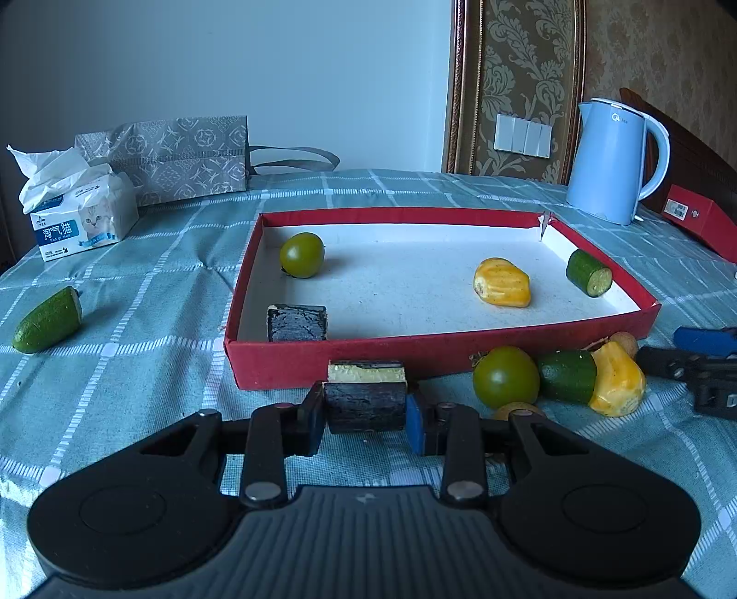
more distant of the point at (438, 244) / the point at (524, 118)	point at (524, 118)
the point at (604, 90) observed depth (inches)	27.9
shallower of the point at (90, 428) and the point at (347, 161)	point at (90, 428)
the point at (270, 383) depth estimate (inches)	6.7
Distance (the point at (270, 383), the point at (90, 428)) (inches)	4.4
